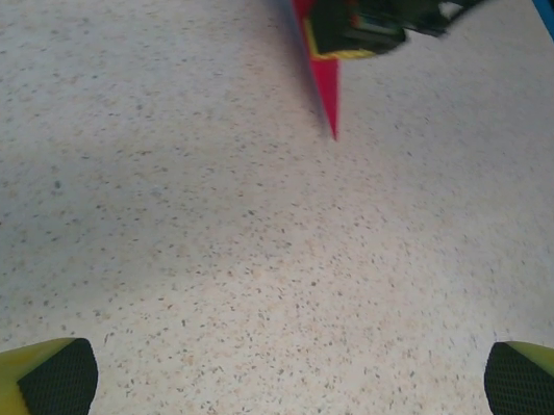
Check: the surface at (x=368, y=88) nearer than 0.83m to camera?
[A] Yes
[B] No
A
In this picture, how far from the camera is the surface at (x=206, y=259)?
[A] 0.293m
[B] 0.604m
A
In this photo, does the surface at (x=334, y=225) lie less than 0.2m from the point the shot was taken from?
[A] Yes
[B] No
B
Camera-to-surface at (x=394, y=106) range?
[A] 0.427m
[B] 0.195m
[C] 0.937m
A
Of the surface at (x=519, y=99) and the surface at (x=231, y=184), which has the smaller depth?
[A] the surface at (x=519, y=99)
[B] the surface at (x=231, y=184)
B
Compute the depth of the surface at (x=313, y=398) in camera coordinates.
[A] 0.510m
[B] 0.288m
B
